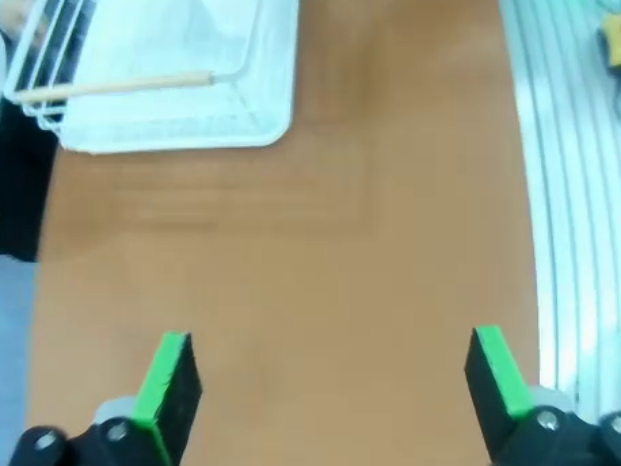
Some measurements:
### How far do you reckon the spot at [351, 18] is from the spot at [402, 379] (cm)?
Approx. 43.8 centimetres.

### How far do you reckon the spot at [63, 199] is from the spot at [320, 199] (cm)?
Approx. 33.6 centimetres.

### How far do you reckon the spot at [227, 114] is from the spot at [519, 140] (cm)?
Approx. 34.1 centimetres.

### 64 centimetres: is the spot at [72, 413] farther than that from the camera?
No.

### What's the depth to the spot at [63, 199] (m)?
Approx. 0.581 metres.

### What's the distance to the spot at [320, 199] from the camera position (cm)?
Approx. 52.9 centimetres.

